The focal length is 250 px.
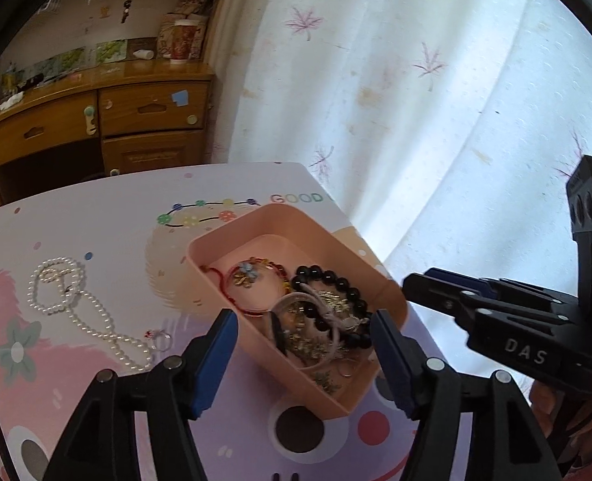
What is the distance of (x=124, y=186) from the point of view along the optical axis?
275mm

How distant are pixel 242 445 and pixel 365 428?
0.10 meters

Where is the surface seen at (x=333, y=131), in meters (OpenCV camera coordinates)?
(0.054, -0.161, 0.341)

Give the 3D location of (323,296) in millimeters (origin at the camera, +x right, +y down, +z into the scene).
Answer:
(26, 54, 235)

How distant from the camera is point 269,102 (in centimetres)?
38.9

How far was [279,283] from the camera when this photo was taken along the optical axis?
0.24m

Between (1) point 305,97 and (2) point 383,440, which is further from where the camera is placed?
(1) point 305,97

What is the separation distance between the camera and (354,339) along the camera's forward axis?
0.20m

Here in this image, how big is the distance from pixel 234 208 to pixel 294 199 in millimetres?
89

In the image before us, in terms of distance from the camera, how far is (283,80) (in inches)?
14.37

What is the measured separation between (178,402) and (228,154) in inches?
19.23

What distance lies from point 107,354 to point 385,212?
0.38m

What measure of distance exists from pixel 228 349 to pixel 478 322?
0.11 m

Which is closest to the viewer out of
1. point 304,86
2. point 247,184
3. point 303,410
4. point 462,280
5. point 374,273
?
point 462,280

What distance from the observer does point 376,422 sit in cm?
16.7

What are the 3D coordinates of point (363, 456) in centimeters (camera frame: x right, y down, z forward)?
(5.5, 17.7, 14.3)

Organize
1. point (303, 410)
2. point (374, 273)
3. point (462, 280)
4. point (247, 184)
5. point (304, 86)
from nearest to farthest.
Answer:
point (462, 280)
point (303, 410)
point (374, 273)
point (247, 184)
point (304, 86)

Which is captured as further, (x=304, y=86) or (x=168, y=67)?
(x=168, y=67)

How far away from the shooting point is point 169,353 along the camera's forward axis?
167mm

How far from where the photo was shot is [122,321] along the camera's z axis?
0.17 metres

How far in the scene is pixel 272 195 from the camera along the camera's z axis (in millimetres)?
344

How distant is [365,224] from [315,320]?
19.9cm

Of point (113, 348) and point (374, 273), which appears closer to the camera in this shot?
point (113, 348)
